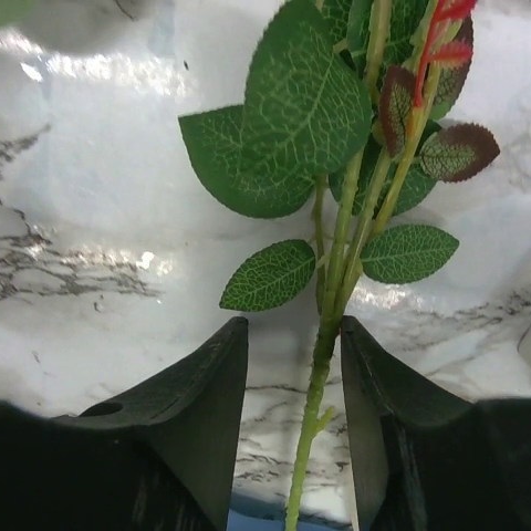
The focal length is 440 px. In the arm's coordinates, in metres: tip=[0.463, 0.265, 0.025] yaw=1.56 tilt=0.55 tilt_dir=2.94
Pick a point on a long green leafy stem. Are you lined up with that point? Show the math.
Long green leafy stem: at (305, 133)
Spot straight below the gripper: (291, 318)
Gap right in the picture: about 0.001 m
Gap up in the picture: about 0.064 m
Picture right, in the arm's axes = (cos(yaw), sin(yaw)) = (cos(1.56), sin(1.56)) = (0.011, 1.000)
Picture up, in the arm's axes = (-sin(yaw), cos(yaw)) = (-1.000, 0.011)
Move = gap right * picture right + gap up * picture up = 0.001 * (0.011, 1.000) + 0.064 * (-1.000, 0.011) = (-0.064, 0.002) m
Goal = tip + move = (0.463, 0.265) + (-0.064, 0.002) = (0.399, 0.267) m
Distance to move = sqrt((-0.064)^2 + 0.002^2) = 0.064 m
Lined up (within 0.02 m)? 0.064 >= 0.02, so no
